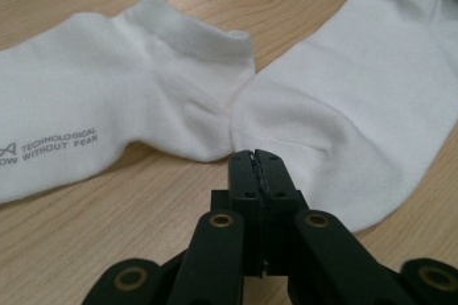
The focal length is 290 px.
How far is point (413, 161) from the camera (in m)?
0.10
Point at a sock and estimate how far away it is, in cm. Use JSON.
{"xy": [351, 106], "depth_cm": 11.5}
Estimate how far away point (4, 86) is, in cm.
12.9
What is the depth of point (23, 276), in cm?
9.7
